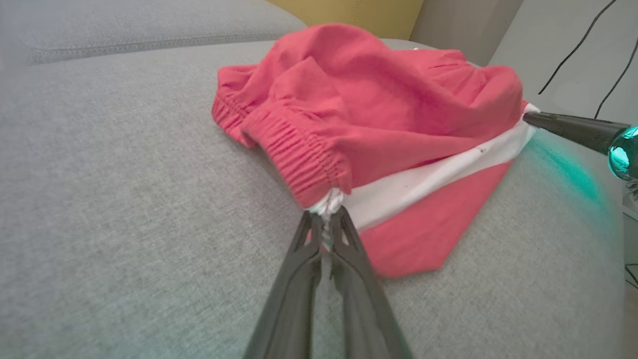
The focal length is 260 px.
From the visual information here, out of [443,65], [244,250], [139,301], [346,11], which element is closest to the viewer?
[139,301]

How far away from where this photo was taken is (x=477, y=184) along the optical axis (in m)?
0.167

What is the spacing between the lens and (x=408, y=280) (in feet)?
0.388

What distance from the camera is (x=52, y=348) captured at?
0.248 feet

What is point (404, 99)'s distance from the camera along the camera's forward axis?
0.155m

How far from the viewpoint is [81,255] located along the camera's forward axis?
3.83 inches

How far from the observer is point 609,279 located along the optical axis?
16.0 cm

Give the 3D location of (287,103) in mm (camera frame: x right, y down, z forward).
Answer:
(-14, -33, 115)

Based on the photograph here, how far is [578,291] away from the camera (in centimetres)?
14.3

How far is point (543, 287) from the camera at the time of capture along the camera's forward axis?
0.447 feet

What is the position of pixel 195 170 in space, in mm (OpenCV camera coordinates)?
(-65, -5, 138)

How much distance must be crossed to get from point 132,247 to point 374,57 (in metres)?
0.150

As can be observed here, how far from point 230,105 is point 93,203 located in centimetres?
8.3

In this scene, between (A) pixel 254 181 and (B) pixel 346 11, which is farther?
(B) pixel 346 11

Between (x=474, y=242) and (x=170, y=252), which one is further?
(x=474, y=242)

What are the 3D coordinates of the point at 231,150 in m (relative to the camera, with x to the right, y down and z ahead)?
(-0.051, -0.017, 0.154)

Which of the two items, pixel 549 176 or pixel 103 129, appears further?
pixel 549 176

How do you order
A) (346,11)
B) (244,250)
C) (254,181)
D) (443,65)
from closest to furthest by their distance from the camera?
(244,250) → (254,181) → (443,65) → (346,11)

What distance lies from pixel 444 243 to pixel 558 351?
76mm

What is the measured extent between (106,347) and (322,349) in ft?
0.236

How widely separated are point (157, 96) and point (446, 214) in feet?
0.679

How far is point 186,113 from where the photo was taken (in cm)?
17.5

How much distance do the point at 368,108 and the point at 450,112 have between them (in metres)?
0.050
